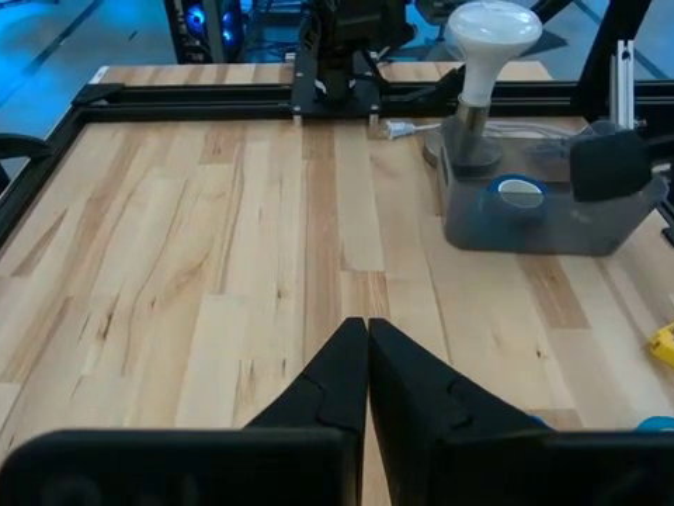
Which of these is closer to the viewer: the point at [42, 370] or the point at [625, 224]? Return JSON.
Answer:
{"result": "point at [42, 370]"}
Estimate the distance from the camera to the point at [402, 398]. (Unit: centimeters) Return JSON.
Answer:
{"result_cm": 7.4}
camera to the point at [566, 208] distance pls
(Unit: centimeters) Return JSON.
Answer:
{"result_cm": 42.7}
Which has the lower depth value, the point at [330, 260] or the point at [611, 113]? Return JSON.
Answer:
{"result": "point at [330, 260]"}
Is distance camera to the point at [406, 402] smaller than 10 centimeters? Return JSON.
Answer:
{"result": true}
